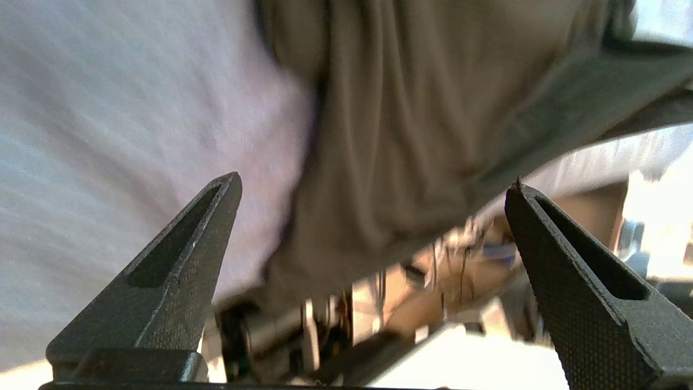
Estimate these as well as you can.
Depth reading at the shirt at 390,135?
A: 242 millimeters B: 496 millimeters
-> A
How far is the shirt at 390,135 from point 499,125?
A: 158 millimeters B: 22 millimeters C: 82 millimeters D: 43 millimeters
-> A
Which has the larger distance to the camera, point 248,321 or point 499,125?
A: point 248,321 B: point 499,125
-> A
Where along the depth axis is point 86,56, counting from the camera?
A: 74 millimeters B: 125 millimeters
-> B
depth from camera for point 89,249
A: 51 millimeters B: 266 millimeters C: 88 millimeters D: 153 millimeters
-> D
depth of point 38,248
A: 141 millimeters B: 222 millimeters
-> A
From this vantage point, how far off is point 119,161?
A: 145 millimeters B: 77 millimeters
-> A
